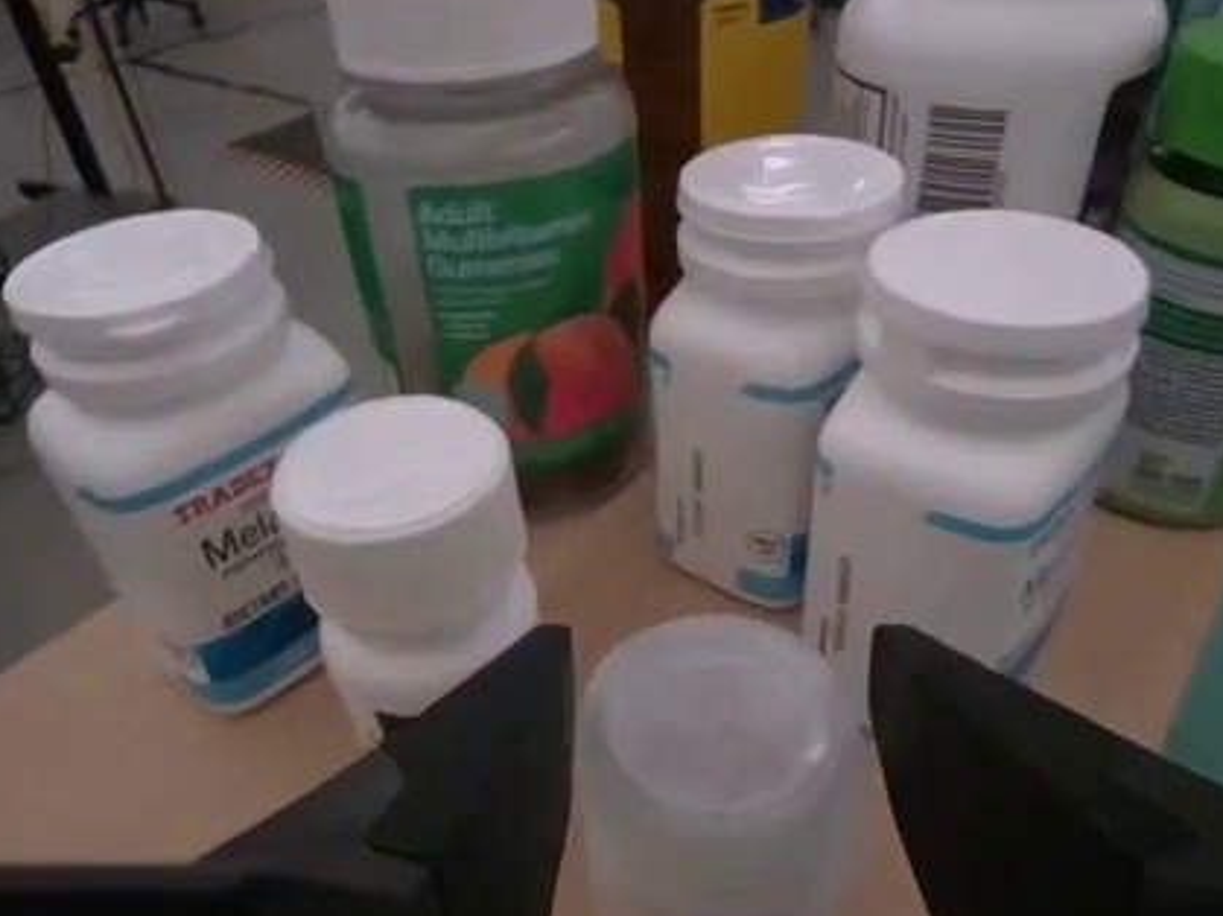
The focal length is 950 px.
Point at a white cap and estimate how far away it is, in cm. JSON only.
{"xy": [427, 27], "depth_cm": 16.0}
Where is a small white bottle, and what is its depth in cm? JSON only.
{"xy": [789, 196], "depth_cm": 15.7}
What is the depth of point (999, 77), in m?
0.171
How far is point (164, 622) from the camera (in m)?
0.160
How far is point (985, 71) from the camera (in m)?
0.171
